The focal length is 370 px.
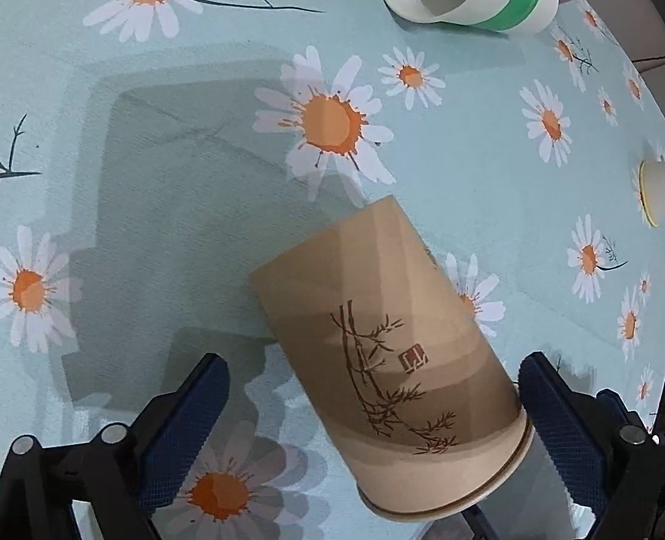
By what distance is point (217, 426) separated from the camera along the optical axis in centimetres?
12.4

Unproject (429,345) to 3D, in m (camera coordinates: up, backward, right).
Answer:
(-0.021, -0.101, 0.027)

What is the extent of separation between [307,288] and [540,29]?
0.202 meters

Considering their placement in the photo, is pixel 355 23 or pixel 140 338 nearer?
pixel 140 338

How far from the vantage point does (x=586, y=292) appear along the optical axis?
0.215 m

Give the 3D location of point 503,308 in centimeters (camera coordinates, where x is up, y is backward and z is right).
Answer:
(-2.1, -17.9, 8.8)

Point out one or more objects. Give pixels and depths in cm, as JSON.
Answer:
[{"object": "brown paper cup", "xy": [386, 344], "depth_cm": 10.2}]

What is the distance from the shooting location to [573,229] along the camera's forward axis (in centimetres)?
20.9

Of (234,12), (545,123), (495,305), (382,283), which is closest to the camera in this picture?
(382,283)

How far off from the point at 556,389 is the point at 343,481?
0.100 meters

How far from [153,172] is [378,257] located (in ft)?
0.272

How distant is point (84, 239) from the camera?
10.7 cm

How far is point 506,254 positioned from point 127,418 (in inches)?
7.45

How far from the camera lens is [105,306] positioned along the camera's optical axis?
0.360 ft

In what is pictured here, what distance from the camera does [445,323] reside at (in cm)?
10.4

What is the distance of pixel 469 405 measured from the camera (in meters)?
0.100

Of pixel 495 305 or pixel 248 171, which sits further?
pixel 495 305

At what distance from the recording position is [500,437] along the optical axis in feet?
0.328
